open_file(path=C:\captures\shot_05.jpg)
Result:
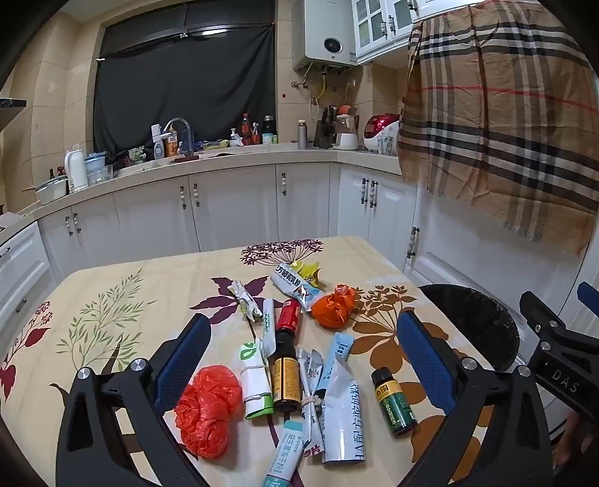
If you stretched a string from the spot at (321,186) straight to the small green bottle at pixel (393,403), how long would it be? ~1.159 m
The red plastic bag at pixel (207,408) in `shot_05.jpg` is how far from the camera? ~0.138 m
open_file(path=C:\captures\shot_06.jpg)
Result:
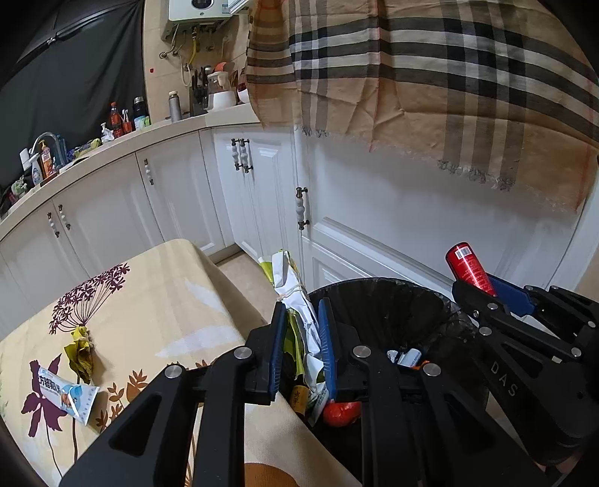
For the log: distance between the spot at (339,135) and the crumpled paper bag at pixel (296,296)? ~0.302 m
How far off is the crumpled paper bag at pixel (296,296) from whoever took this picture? ~0.124 m
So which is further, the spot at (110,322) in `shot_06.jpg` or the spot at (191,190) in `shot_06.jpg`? the spot at (191,190) in `shot_06.jpg`
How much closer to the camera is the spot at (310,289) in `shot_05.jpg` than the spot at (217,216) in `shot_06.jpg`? 0.778 m
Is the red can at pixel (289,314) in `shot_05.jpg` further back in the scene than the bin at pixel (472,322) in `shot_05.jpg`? no
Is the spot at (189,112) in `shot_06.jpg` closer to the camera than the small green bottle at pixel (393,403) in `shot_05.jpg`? no
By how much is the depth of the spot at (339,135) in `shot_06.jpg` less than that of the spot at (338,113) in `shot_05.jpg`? 1.073 m
